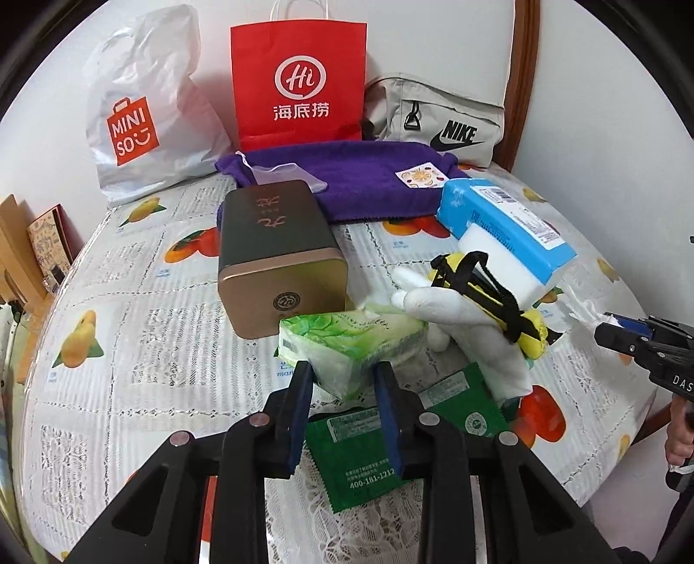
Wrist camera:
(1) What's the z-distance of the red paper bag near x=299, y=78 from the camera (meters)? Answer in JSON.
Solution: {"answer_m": 0.325}
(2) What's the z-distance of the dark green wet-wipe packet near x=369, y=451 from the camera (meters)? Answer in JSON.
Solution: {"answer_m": 0.133}
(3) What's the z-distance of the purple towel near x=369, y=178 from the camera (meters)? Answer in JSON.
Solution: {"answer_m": 0.370}
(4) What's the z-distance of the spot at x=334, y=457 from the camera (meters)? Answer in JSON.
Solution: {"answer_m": 0.130}
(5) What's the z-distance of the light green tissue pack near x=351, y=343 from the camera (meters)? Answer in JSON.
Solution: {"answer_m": 0.110}
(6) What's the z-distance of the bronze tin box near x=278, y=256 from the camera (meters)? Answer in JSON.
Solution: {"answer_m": 0.153}
